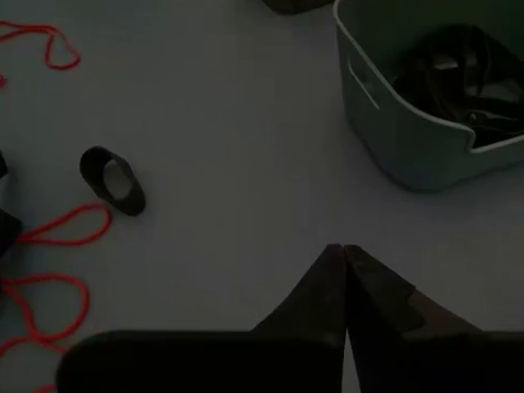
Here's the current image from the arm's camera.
Is the teal basket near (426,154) less than 19 cm from where the fingers end?
a: No
b: Yes
b

